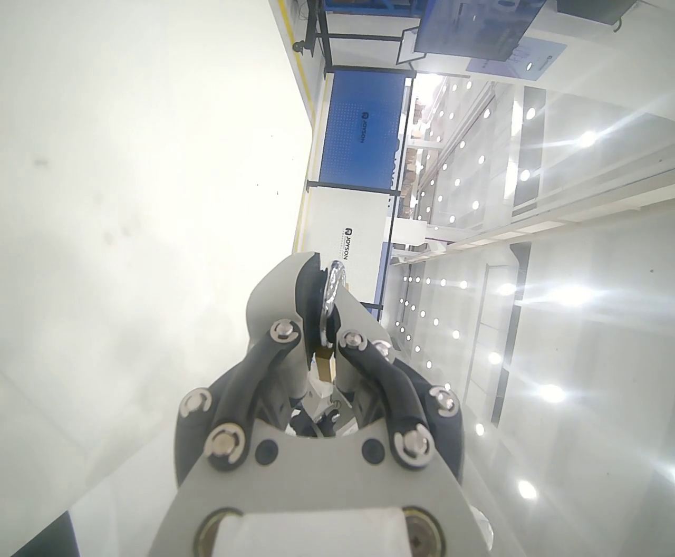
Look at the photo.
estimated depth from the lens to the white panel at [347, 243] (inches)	132
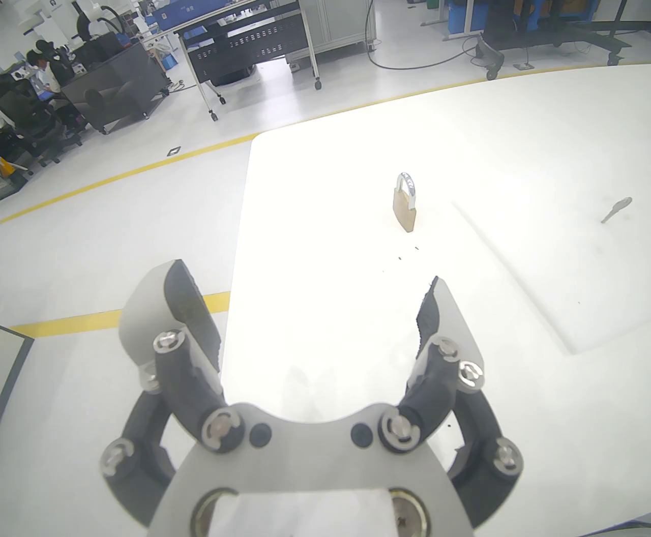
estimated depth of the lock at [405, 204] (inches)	10
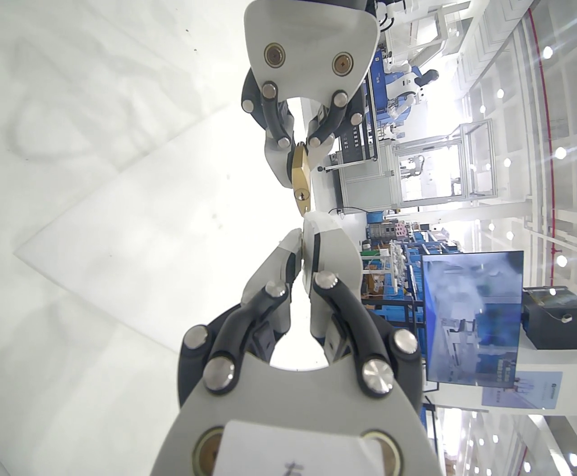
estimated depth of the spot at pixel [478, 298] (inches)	73
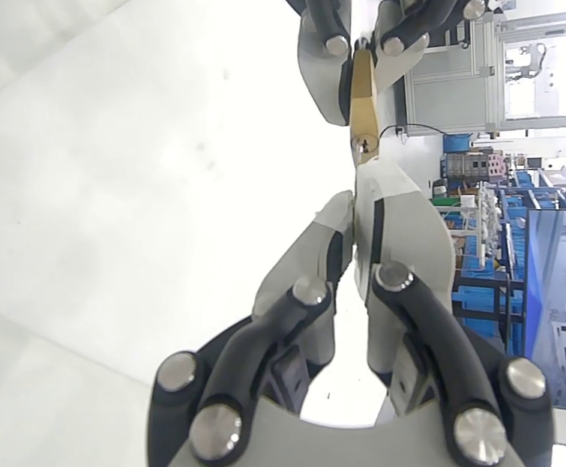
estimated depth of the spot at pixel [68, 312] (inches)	8
